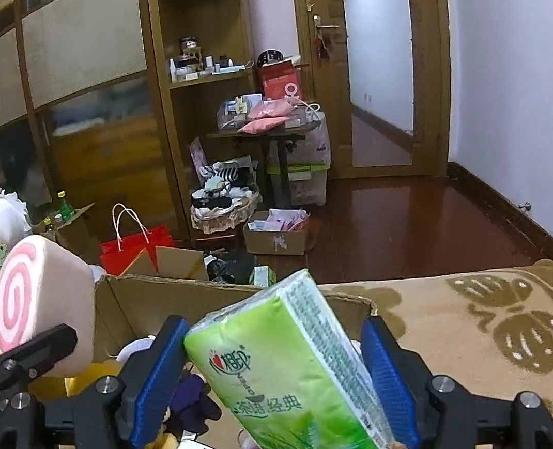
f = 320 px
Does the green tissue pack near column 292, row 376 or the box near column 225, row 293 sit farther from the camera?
The box.
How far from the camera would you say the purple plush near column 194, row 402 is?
23.0 centimeters, roughly.
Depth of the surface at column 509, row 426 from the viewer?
Estimated at 5.2 centimeters.
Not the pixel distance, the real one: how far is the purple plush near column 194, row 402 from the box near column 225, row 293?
It's about 10.0 centimeters.
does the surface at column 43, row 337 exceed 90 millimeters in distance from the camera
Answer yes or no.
Yes
